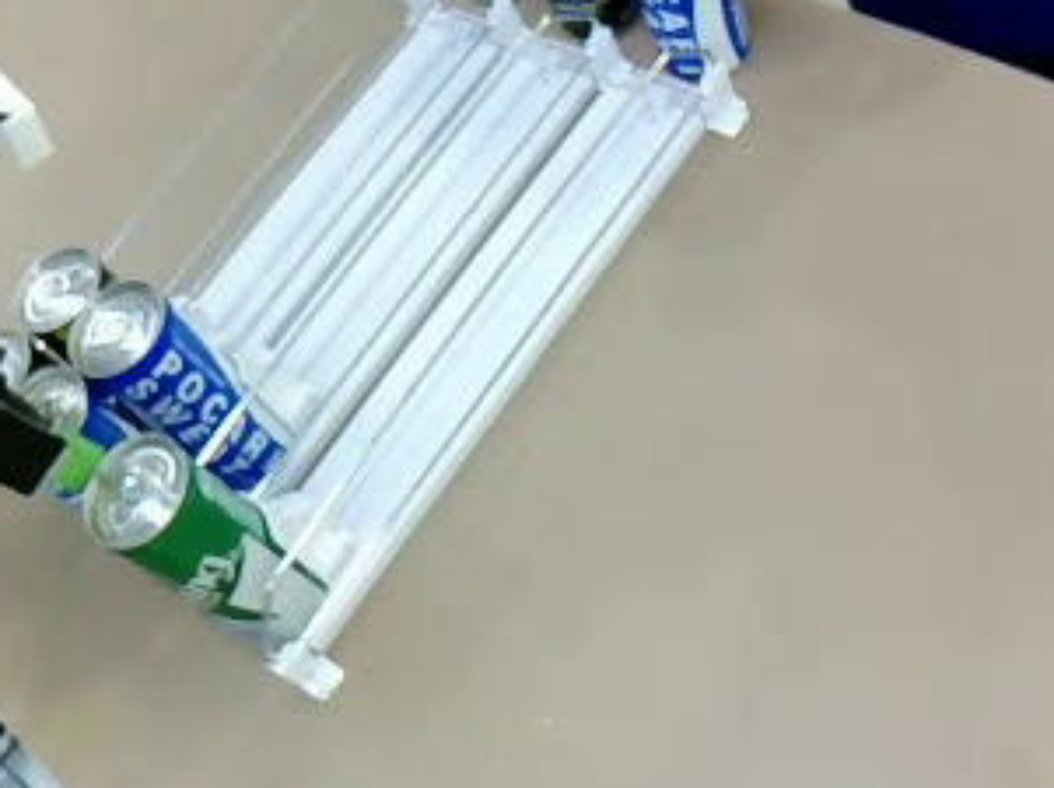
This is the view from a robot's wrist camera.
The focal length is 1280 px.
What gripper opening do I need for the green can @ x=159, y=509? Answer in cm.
5
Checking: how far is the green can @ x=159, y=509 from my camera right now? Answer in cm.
51
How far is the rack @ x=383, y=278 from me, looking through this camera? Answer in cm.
69
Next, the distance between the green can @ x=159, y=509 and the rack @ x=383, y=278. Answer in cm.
23
